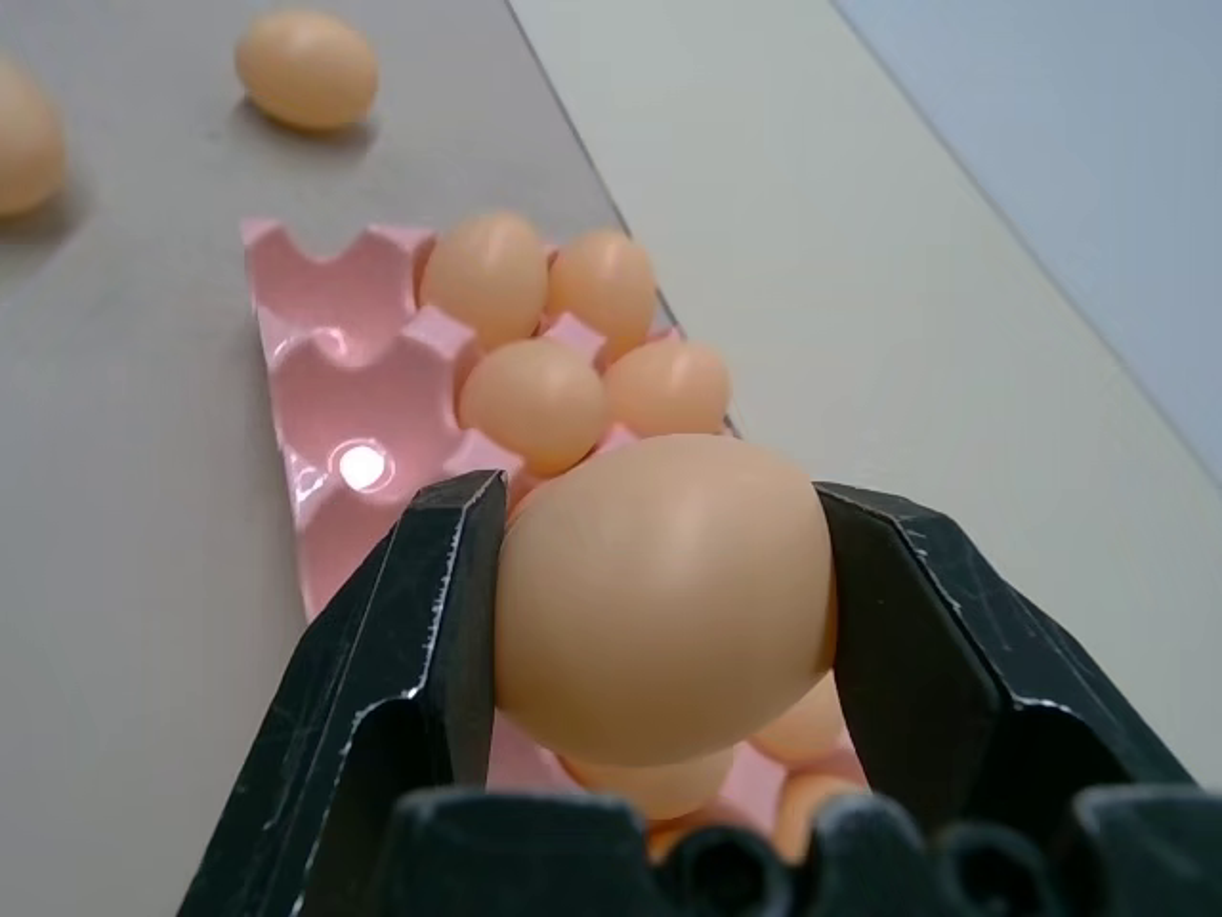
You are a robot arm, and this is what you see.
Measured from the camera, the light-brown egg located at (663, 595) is 79 mm away.
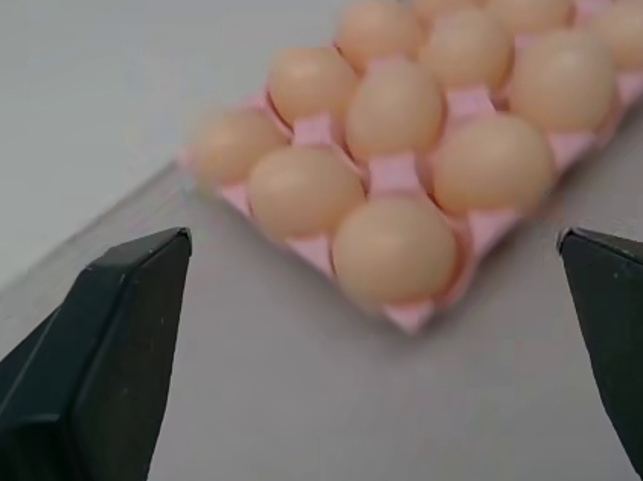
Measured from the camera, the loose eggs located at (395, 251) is 191 mm away.
